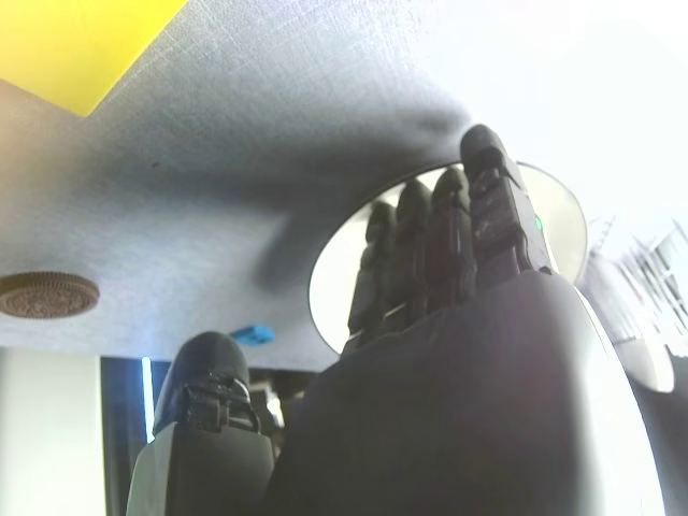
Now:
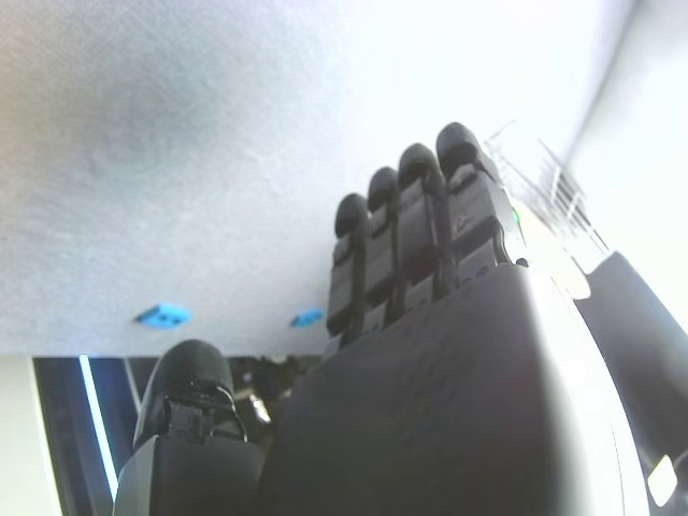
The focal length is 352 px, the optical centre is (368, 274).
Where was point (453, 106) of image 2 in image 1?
[607, 184]
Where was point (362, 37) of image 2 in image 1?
[567, 117]
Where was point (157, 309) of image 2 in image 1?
[251, 329]
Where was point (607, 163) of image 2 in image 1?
out of view
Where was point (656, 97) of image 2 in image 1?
out of view
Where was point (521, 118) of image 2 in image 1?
[659, 198]
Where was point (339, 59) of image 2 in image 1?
[534, 136]
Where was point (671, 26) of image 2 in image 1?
out of view
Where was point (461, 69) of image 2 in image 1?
[635, 152]
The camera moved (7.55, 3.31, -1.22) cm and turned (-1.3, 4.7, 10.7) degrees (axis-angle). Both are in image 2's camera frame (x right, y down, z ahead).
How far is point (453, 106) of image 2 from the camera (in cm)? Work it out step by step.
Match in image 1: (607, 184)
Lens distortion: small
With the camera's turn undone = (607, 184) rotated by (1.3, -4.7, -10.7) degrees = (548, 141)
Disparity in x = 548 - 453 = 95 px
Pixels from centre = 548 - 368 = 180 px
Depth = (focal length * move right - pixels from centre * move ahead) / disparity = (352 * 7.55 - 180 * (-1.22)) / 95 = (2657.6 - (-219.6)) / 95 = 2877.2 / 95 = 30.3 cm
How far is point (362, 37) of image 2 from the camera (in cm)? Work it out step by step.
Match in image 1: (567, 117)
Lens distortion: small
With the camera's turn undone = (567, 117) rotated by (1.3, -4.7, -10.7) degrees = (501, 83)
Disparity in x = 501 - 362 = 139 px
Pixels from centre = 501 - 368 = 133 px
Depth = (focal length * move right - pixels from centre * move ahead) / disparity = (352 * 7.55 - 133 * (-1.22)) / 139 = (2657.6 - (-162.26)) / 139 = 2819.86 / 139 = 20.3 cm
